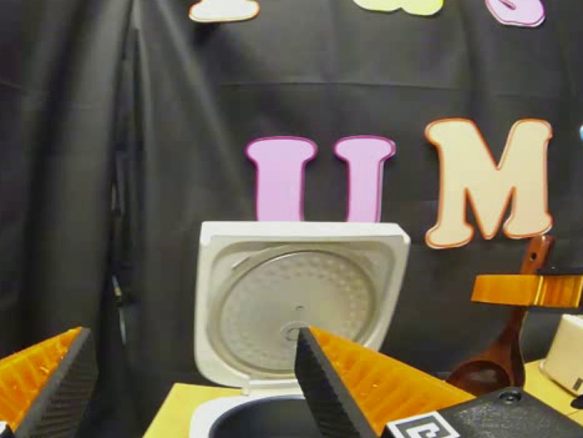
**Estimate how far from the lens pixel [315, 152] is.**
Approximately 836 millimetres

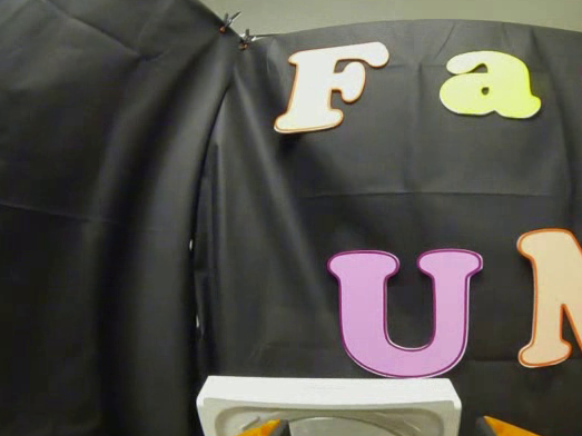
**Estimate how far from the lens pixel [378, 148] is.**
Approximately 739 millimetres

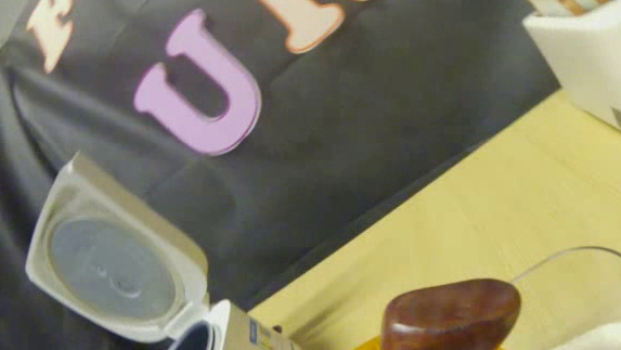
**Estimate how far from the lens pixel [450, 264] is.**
Approximately 382 millimetres

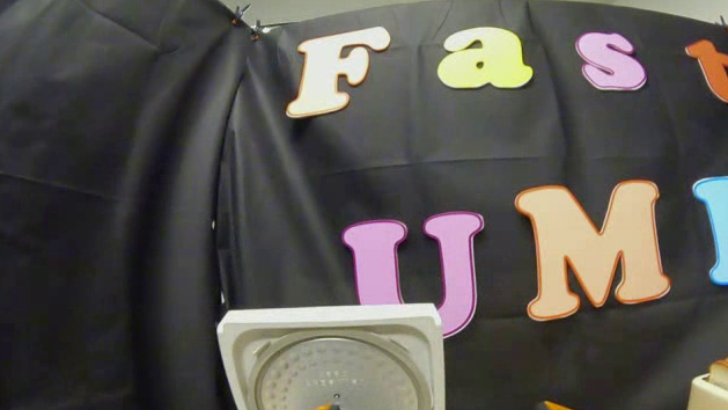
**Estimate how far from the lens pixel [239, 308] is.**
Approximately 769 millimetres

